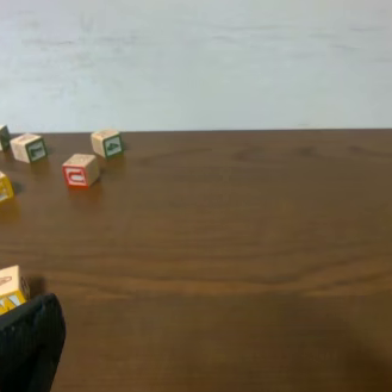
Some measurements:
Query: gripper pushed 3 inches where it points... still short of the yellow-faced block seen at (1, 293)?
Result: yes
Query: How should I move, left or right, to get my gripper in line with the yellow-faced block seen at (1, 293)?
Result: left
